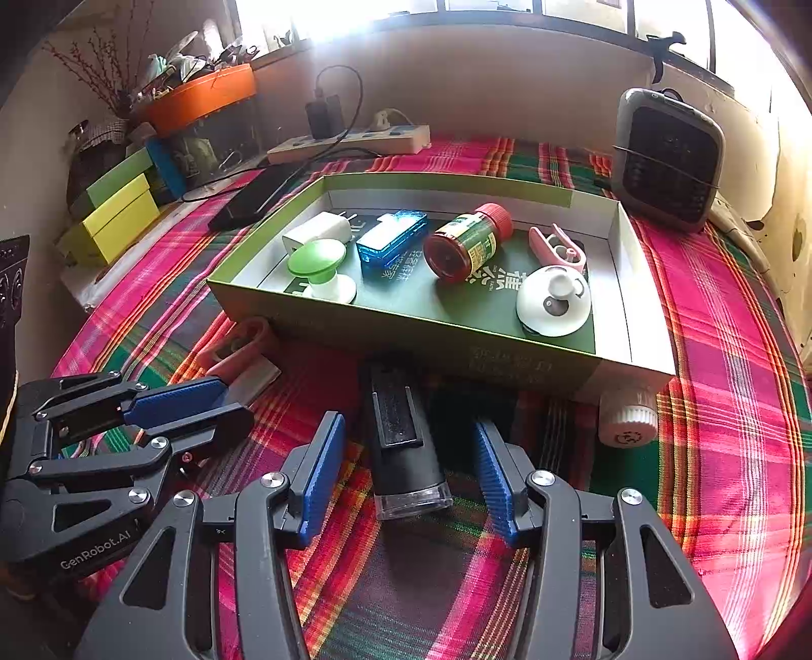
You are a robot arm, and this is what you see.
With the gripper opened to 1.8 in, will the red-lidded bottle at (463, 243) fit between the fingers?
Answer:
yes
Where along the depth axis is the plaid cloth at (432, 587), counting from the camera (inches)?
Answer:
About 3.4 in from the camera.
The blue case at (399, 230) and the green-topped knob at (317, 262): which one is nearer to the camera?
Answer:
Going with the green-topped knob.
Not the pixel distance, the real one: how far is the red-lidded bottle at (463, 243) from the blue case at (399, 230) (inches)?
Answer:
2.2 in
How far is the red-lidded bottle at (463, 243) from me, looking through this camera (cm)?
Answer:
About 15.7 cm from the camera.
